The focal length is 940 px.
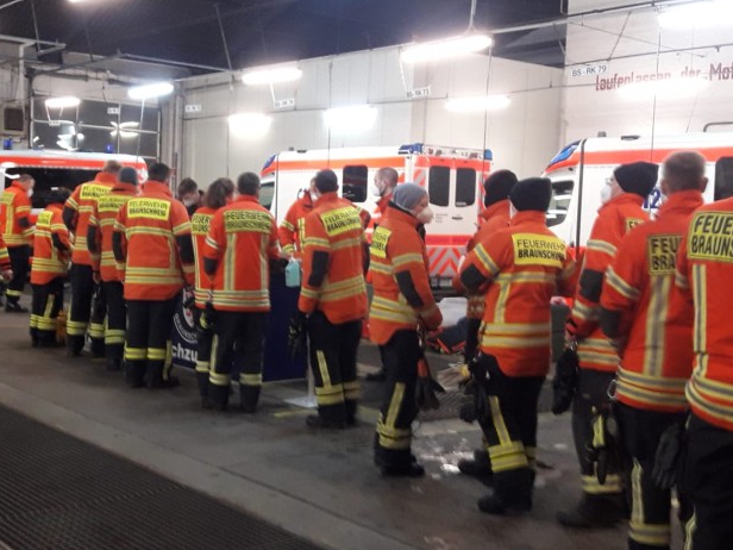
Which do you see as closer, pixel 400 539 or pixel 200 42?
pixel 400 539

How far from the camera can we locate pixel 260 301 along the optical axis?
7041 mm

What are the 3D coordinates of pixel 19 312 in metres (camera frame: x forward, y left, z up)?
(12.64, 4.70, -0.51)

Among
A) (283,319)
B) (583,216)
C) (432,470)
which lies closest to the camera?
(432,470)

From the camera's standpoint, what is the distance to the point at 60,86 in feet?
84.1

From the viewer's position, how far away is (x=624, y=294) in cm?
402

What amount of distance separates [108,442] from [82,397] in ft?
4.70

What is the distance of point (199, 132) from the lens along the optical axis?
85.7ft

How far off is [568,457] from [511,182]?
1.96 meters

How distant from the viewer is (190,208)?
391 inches

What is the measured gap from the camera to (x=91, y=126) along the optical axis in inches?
1031

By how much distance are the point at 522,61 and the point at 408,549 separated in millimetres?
21017

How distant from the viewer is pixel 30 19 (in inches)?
930

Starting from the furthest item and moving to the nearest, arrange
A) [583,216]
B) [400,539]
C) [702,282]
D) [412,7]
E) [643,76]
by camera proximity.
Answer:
[412,7] → [643,76] → [583,216] → [400,539] → [702,282]

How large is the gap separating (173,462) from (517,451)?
7.08ft

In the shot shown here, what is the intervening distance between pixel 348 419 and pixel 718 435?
13.2 ft

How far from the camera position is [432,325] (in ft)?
18.2

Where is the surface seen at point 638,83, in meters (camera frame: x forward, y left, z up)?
(18.83, -5.38, 3.79)

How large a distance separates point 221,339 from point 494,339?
2755 millimetres

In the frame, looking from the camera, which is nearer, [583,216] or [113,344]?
[113,344]

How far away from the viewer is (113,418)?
22.6 feet

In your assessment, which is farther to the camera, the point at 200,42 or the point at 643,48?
the point at 200,42

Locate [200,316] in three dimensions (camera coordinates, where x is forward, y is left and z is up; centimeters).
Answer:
(723, 128, -32)
